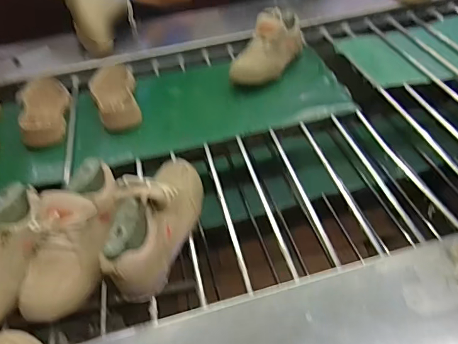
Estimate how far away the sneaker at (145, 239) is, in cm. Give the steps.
Edge pixels: (169, 159), (135, 302)
Physical size across the view ≈ 22.8 cm
Size in pixels = sqrt((169 - 135)^2 + (302 - 159)^2) = 147 px
Focal length ≈ 420 px
Depth = focal length * physical size / size in pixels = 420 * 22.8 / 147 = 65.1 cm
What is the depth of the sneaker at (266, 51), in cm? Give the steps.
Edge pixels: (289, 9), (246, 86)
Physical size across the view ≈ 21.6 cm
Size in pixels = sqrt((289 - 246)^2 + (86 - 9)^2) = 88 px
Depth = focal length * physical size / size in pixels = 420 * 21.6 / 88 = 103.1 cm
